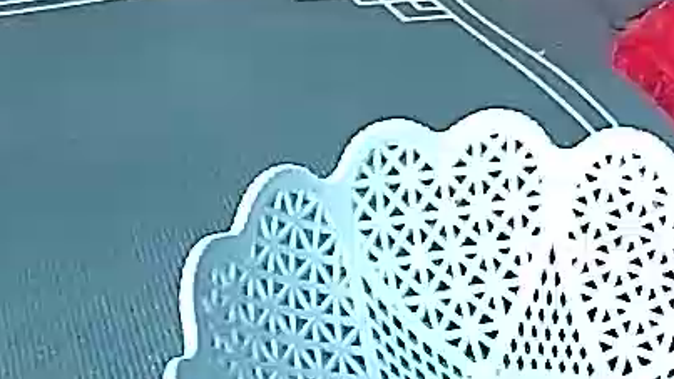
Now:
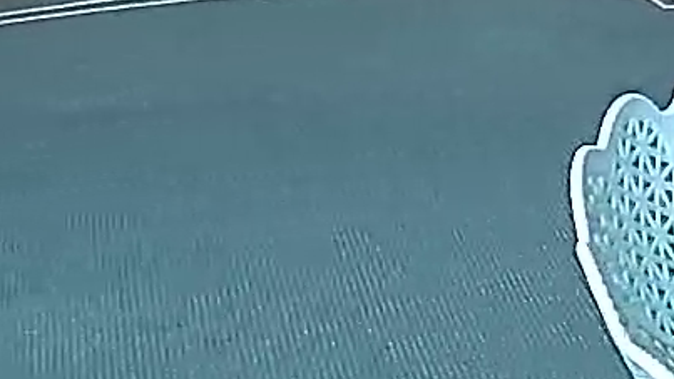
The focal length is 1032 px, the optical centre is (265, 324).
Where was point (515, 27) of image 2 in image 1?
[234, 50]
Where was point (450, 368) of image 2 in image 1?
out of view
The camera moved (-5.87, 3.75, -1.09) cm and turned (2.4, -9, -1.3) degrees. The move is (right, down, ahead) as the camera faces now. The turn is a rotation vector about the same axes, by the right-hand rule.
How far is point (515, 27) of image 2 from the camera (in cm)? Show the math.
Match in image 1: (234, 50)
Lens distortion: too large to triangulate
Estimated depth ≈ 46.7 cm
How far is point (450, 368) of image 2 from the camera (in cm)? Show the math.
Match in image 1: out of view, so can't triangulate
Estimated depth ≈ 28.7 cm
